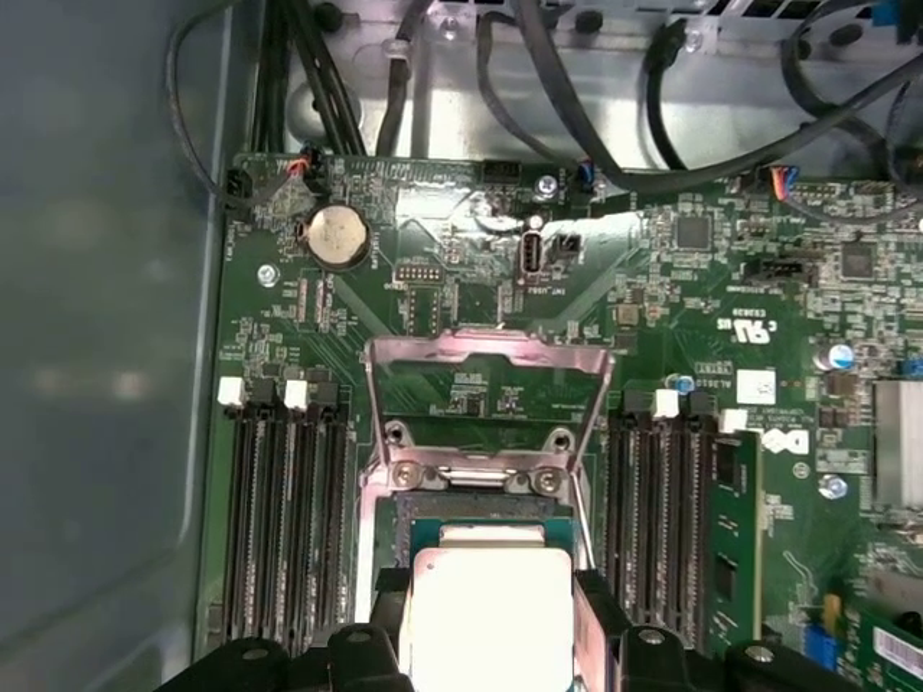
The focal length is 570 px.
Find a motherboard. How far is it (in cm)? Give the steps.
Pixel: (678, 366)
Endpoints: (216, 399), (908, 436)
Apparent span = sqrt((908 - 216)^2 + (436 - 399)^2) = 693 px
Real span: about 22.1 cm
Distance from the camera = focal length * real span / apparent span = 570 * 22.1 / 693 = 18.2 cm
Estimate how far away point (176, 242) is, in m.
0.171
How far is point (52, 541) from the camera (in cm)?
12.3
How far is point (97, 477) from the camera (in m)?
0.138
